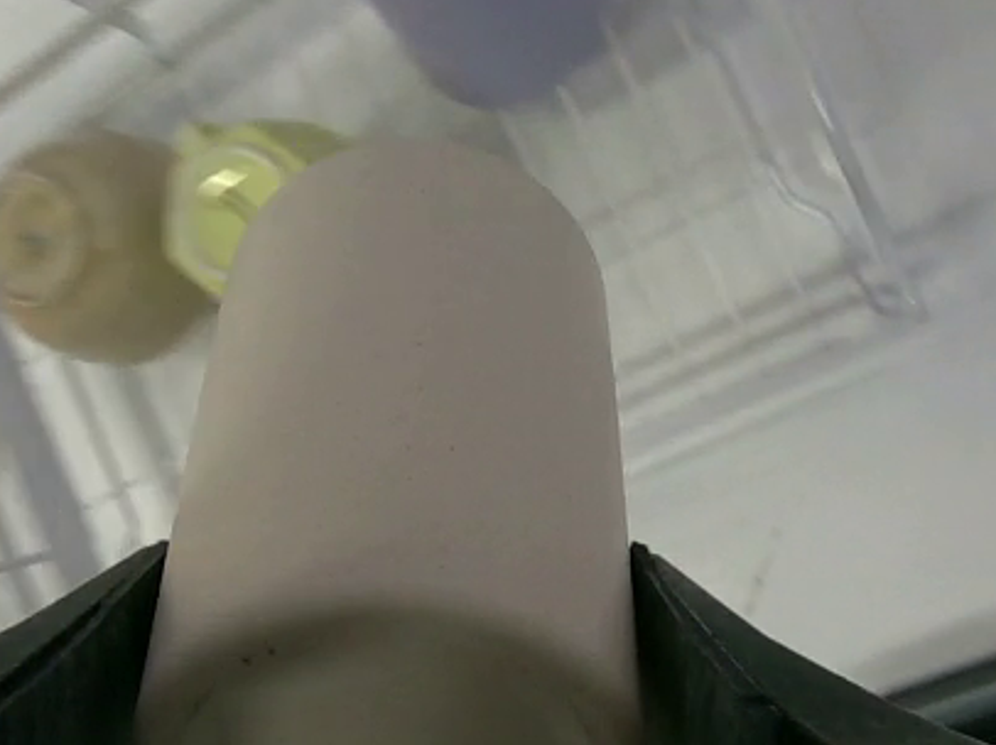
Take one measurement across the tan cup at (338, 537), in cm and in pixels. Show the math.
Physical size: about 5.9 cm
Endpoints: (172, 537), (626, 537)
Size in the image = 626 - 172 = 454 px
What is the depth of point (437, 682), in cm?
10.9
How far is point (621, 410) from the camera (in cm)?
45.8
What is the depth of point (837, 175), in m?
0.415
